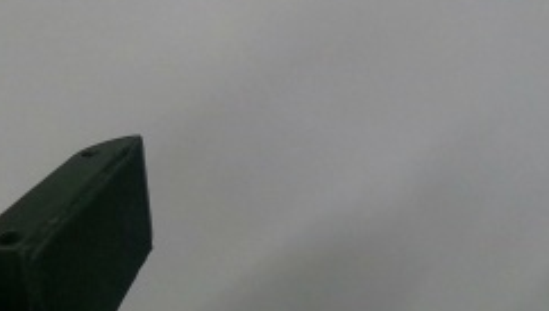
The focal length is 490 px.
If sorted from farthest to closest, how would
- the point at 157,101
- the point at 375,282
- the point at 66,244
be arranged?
1. the point at 157,101
2. the point at 375,282
3. the point at 66,244

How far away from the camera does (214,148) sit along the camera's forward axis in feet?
0.55

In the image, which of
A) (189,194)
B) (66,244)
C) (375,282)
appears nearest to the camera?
(66,244)

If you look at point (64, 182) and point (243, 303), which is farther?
point (243, 303)

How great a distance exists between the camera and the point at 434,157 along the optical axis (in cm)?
15.2

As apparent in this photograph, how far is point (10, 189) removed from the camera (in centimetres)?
17.0

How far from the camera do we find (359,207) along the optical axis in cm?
14.8

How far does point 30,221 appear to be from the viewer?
7.1cm

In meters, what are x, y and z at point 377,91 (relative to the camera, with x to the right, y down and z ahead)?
(0.036, -0.022, 0.168)

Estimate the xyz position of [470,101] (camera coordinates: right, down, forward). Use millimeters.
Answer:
(66, -18, 160)

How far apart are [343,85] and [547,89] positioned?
6.9cm

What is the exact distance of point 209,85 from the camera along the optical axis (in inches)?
7.07

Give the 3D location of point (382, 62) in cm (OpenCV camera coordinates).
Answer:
(3.9, -3.4, 17.4)

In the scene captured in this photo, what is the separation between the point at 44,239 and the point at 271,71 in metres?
0.12

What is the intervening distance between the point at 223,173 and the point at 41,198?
8.6 cm

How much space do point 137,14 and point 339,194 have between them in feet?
0.38

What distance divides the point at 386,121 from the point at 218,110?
5.8cm

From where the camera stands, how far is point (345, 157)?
157 millimetres

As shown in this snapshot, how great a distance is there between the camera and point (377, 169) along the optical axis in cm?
15.3

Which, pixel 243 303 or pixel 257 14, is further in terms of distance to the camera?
pixel 257 14

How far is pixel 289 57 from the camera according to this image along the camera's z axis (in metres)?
0.18

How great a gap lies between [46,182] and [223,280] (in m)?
0.07

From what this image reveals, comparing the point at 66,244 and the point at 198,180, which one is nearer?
the point at 66,244
